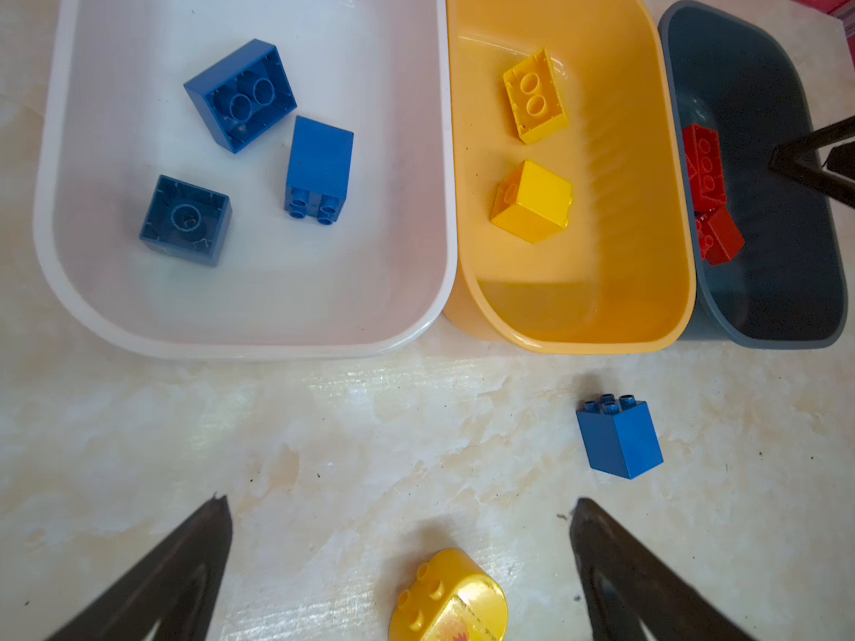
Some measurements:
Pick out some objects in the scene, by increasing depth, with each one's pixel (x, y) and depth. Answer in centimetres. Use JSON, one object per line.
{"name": "blue toy block", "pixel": [184, 220], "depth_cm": 18.4}
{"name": "yellow toy block", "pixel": [450, 598], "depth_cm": 18.6}
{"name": "blue toy block", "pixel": [317, 180], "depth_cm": 19.4}
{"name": "blue toy block", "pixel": [245, 94], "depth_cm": 19.5}
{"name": "blue toy block", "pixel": [620, 437], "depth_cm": 23.4}
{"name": "yellow toy block", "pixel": [532, 203], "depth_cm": 23.5}
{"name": "yellow toy block", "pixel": [534, 94], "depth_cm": 26.5}
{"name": "dark gray plastic bin", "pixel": [786, 288], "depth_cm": 30.7}
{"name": "red toy block", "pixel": [703, 158], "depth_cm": 31.5}
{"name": "red toy block", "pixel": [718, 224], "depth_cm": 31.8}

